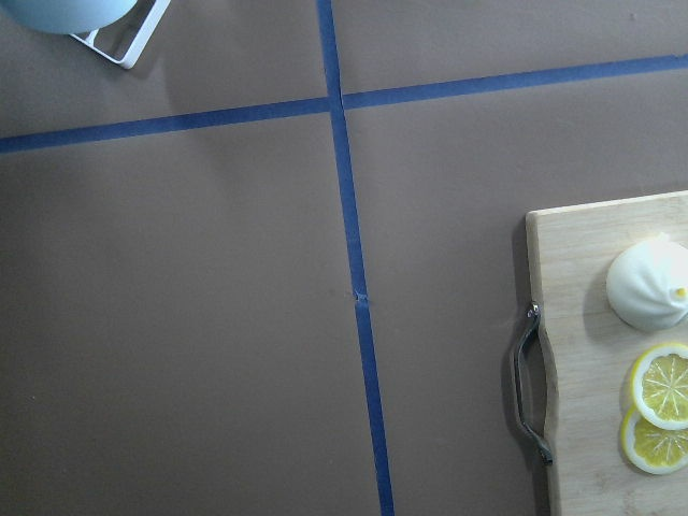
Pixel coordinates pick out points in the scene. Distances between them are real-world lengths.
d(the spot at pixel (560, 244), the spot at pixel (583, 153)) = 7 centimeters
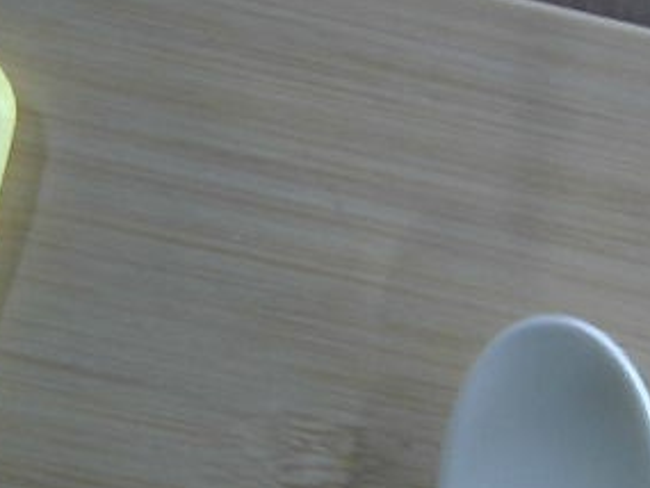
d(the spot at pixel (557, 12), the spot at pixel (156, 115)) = 7 centimeters
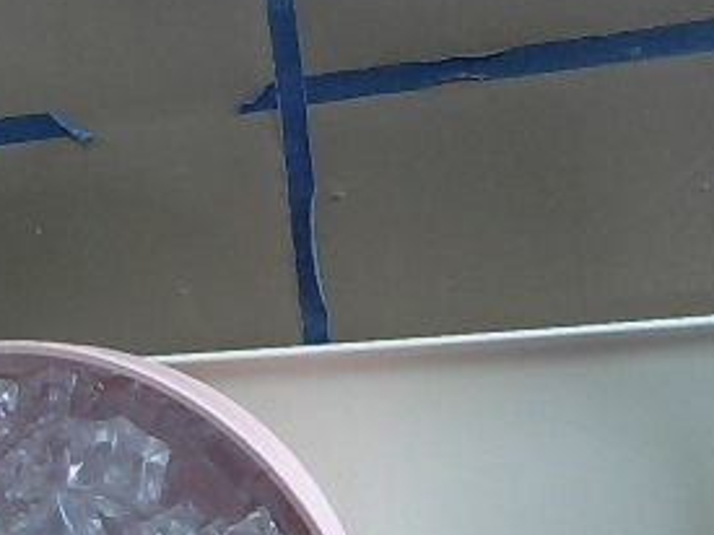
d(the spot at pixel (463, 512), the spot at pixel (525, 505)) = 2 centimeters
